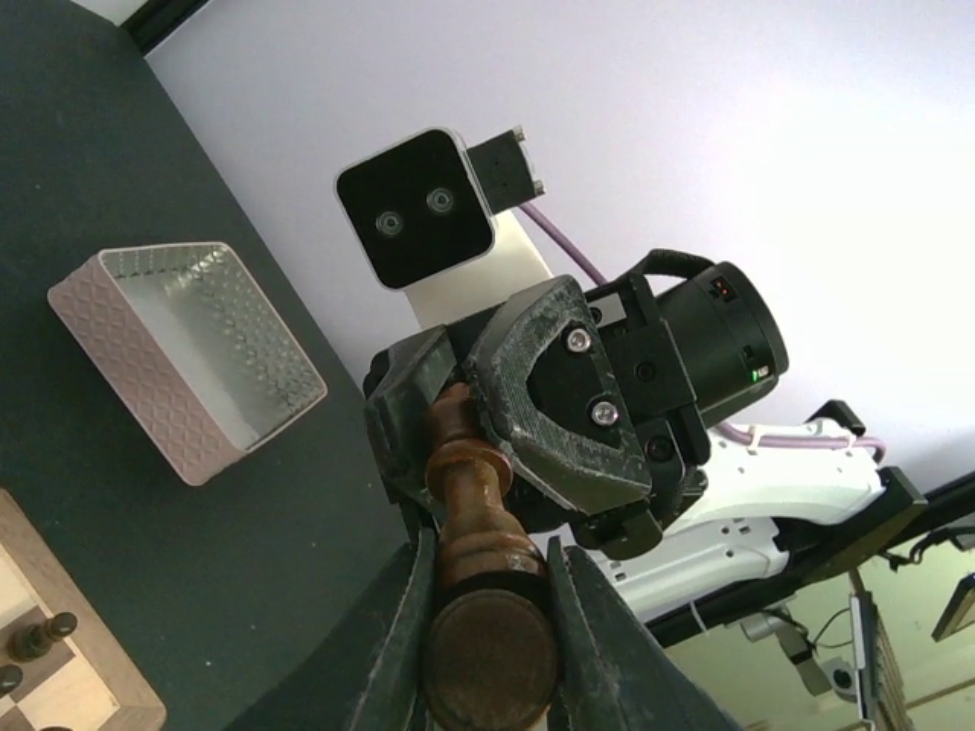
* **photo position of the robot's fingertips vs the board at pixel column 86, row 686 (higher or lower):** higher
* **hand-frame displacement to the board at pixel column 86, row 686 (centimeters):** left 19.2, down 18.2, forward 11.1
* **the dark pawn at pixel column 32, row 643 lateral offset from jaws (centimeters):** left 20.1
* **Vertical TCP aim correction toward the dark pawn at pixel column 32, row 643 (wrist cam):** down
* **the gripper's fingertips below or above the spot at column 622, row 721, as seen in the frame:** above
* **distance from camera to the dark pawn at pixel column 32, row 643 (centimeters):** 25.7
